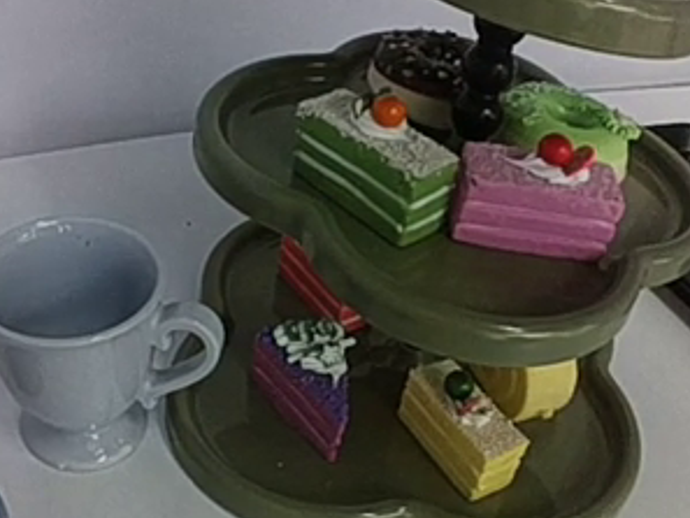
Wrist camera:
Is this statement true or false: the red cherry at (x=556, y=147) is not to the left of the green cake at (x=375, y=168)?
True
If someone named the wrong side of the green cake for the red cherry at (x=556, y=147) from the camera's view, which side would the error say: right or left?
Left
